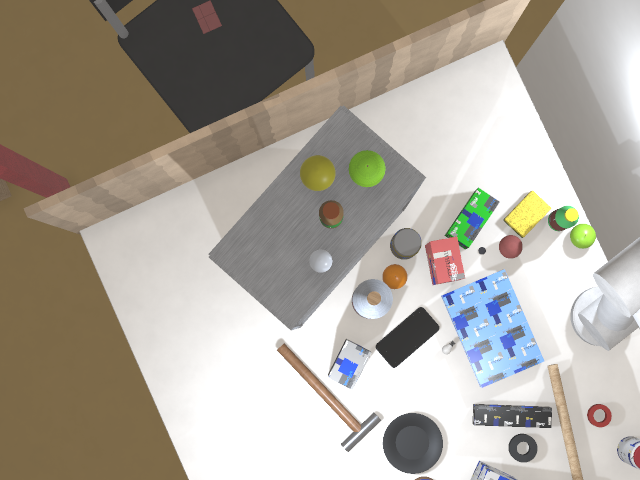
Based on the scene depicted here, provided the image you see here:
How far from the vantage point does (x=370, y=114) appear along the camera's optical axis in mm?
2755

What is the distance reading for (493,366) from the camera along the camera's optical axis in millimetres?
2680

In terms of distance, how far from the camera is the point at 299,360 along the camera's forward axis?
8.847ft

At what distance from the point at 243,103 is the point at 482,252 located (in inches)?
35.63

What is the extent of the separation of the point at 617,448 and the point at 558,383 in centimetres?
21.1

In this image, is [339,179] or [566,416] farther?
[566,416]

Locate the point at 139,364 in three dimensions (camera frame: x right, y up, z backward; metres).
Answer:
(-0.437, -0.301, -2.720)

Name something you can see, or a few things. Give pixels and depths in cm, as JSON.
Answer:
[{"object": "ball", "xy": [320, 261], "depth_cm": 207.0}]

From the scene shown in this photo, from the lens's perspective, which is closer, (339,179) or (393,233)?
(339,179)

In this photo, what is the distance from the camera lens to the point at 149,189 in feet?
8.590

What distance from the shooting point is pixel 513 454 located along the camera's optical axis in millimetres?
2675

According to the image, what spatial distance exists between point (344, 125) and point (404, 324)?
2.407 feet

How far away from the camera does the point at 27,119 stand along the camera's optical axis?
146.03 inches

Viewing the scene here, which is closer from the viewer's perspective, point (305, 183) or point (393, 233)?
point (305, 183)

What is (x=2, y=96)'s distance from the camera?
12.190 feet

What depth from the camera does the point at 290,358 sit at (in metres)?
2.691

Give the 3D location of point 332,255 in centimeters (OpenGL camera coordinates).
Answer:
(2.3, -2.9, -211.3)

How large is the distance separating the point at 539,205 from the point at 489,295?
249mm
